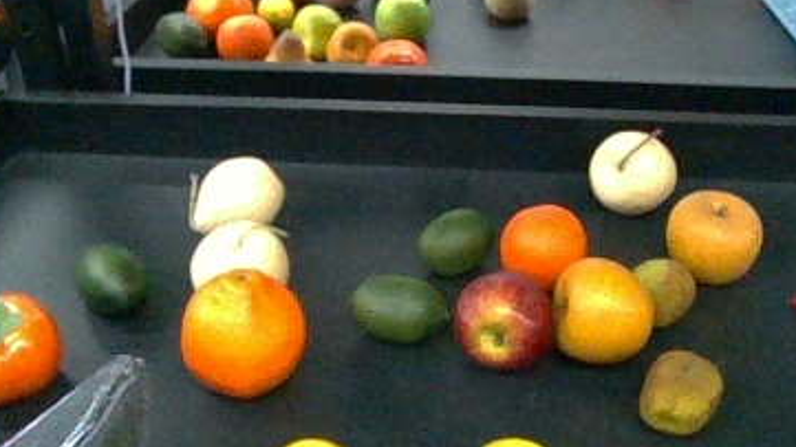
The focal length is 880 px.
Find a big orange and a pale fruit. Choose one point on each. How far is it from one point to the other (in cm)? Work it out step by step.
Big orange: pixel (543, 238), depth ~ 77.7 cm
Pale fruit: pixel (631, 164), depth ~ 89.1 cm
Gap in the image plane ~ 12.6 cm
Depth gap = 89.1 - 77.7 = 11.4 cm
Distance = sqrt(gap in the image plane**2 + depth gap**2) = sqrt(12.6**2 + 11.4**2) = 17.0 cm
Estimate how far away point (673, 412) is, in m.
0.637
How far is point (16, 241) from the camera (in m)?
0.882
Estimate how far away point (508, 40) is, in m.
1.359
